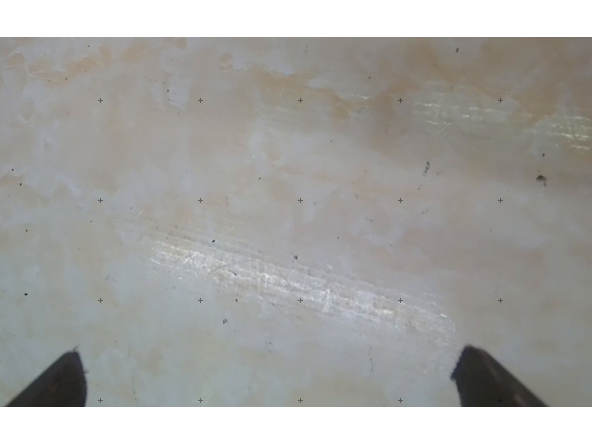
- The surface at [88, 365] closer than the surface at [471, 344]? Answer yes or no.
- No.
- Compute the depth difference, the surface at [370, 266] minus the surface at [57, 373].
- 11.6 cm.
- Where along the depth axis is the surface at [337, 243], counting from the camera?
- 20.5 cm.
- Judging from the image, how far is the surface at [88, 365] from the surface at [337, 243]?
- 17.4 cm.
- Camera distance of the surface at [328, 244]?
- 20.6 cm.
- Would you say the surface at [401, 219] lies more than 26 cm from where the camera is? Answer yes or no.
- No.
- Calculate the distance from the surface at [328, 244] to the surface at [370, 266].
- 2.2 cm.
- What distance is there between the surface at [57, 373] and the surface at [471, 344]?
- 17.4 cm.
